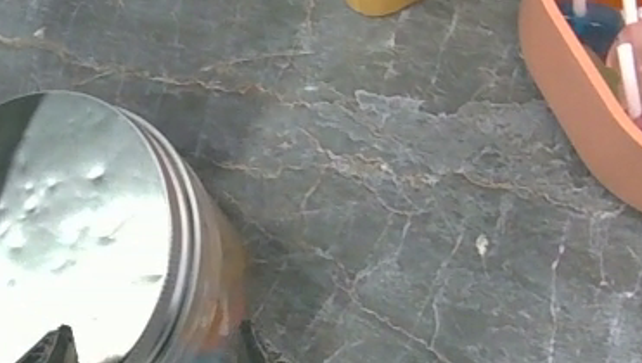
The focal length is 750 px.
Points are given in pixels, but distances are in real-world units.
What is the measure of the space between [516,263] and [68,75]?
159 millimetres

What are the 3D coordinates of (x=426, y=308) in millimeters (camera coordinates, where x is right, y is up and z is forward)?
(29, -37, 221)

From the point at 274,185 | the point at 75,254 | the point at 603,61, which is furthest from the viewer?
the point at 274,185

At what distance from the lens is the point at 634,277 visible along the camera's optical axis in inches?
8.61

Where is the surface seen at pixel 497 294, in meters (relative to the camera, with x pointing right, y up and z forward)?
(0.048, -0.032, 0.220)

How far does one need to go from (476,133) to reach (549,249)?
3.9 cm

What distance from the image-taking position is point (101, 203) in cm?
16.4

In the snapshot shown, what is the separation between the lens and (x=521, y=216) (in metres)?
0.23

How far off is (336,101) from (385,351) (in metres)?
0.08

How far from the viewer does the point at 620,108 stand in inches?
7.43

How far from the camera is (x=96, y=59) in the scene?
0.26 metres

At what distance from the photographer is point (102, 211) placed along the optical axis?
16.3cm

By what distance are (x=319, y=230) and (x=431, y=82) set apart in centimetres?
5.7

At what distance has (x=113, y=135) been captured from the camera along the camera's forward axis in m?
0.17

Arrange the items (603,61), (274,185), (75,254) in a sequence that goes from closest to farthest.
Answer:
(75,254) → (603,61) → (274,185)

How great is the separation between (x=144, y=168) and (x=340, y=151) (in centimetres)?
8.6

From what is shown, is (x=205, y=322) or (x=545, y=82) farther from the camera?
(x=545, y=82)

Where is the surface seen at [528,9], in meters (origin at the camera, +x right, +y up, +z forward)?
(0.051, 0.043, 0.211)

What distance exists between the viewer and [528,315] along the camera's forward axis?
0.22 m

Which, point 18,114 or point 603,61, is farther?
point 603,61

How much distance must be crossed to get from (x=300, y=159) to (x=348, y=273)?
39 millimetres

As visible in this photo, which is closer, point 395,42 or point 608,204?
point 608,204

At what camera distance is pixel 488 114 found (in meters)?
0.24
